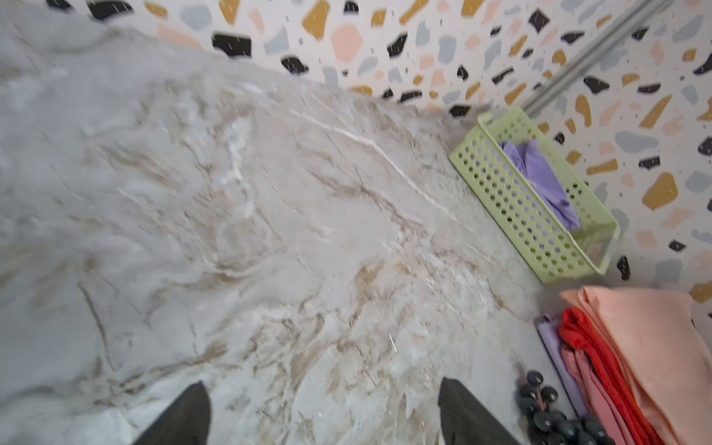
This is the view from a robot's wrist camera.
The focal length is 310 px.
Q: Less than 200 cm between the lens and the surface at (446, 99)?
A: yes
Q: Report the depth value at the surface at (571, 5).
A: 57.9 cm
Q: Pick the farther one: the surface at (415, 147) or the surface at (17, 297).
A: the surface at (415, 147)
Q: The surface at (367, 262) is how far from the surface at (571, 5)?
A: 56.6 cm
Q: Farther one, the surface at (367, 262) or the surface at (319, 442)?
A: the surface at (367, 262)
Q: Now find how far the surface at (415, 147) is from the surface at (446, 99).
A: 19.1 cm
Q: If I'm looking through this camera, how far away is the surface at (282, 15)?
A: 43.2 cm
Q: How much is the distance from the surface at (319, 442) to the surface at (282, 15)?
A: 48.5 cm
